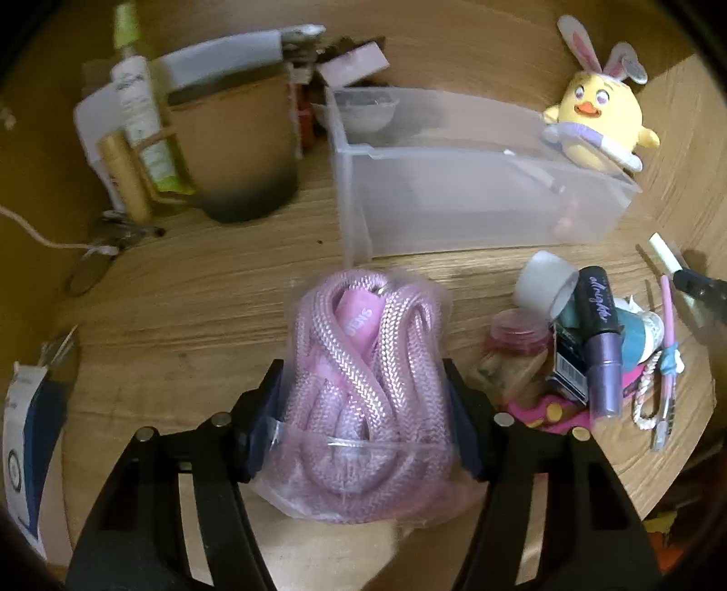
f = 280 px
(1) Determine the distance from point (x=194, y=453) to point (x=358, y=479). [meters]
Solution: About 0.051 m apart.
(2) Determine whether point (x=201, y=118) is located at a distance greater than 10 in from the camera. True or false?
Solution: False.
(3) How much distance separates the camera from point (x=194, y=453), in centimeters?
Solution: Its depth is about 5.7 cm.
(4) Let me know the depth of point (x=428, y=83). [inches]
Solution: Maybe 12.0 in.
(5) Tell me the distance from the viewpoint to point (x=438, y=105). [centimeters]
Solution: Estimated at 22.7 cm.
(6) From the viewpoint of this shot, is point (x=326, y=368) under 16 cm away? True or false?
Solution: True.
